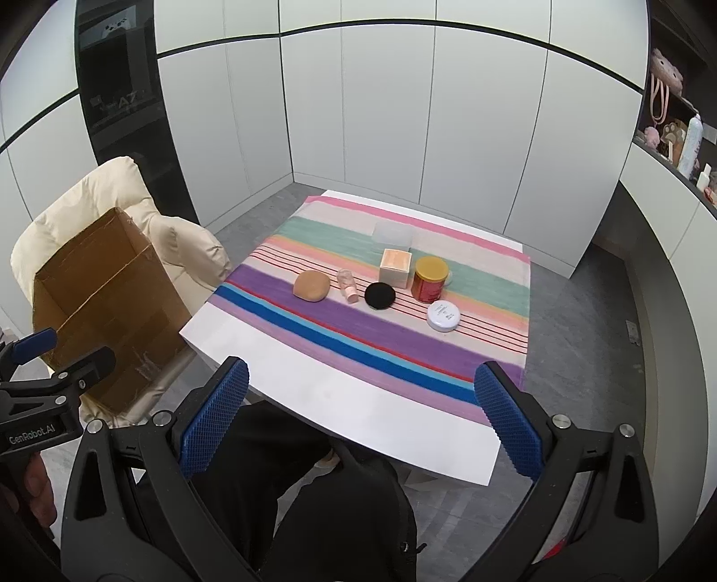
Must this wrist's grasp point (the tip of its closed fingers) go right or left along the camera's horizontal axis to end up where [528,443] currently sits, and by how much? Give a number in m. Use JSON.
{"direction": "right", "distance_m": 0.049}

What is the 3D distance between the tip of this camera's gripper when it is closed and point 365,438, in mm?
246

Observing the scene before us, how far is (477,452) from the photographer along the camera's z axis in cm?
28.9

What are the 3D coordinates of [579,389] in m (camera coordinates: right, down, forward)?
(0.841, 0.414, 0.747)

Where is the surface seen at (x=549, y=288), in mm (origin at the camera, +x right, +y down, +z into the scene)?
(917, 32, 1108)

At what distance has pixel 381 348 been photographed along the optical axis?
0.408 meters

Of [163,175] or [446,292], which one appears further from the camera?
[163,175]

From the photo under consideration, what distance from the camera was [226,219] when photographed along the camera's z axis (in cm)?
142.4

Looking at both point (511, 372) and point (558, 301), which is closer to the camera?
point (511, 372)

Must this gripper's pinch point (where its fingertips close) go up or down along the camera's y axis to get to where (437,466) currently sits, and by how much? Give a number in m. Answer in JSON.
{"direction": "down", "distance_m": 0.197}

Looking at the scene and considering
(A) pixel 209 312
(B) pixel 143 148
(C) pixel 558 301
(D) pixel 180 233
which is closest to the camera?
(A) pixel 209 312

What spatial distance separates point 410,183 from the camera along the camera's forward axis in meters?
1.356

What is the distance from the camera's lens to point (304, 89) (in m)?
1.256

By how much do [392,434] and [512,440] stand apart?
28.6 cm

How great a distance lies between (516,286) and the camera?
493 millimetres

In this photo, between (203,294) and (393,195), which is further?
(393,195)

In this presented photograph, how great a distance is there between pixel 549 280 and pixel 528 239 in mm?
236

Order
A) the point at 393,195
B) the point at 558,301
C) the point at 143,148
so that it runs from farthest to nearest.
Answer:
the point at 393,195 → the point at 558,301 → the point at 143,148

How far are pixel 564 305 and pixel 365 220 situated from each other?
1057mm

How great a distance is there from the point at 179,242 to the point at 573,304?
1.539 meters

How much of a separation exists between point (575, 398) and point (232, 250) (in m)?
1.665

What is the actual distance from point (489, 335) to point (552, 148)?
3.152ft

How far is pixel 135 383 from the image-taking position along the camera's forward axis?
1.138 ft

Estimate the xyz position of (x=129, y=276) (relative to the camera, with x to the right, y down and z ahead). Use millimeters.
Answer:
(-334, -7, 295)

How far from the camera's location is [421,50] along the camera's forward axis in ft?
2.775

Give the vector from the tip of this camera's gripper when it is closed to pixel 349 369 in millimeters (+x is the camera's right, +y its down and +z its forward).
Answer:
(-17, 89, 255)

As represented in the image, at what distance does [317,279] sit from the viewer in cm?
48.7
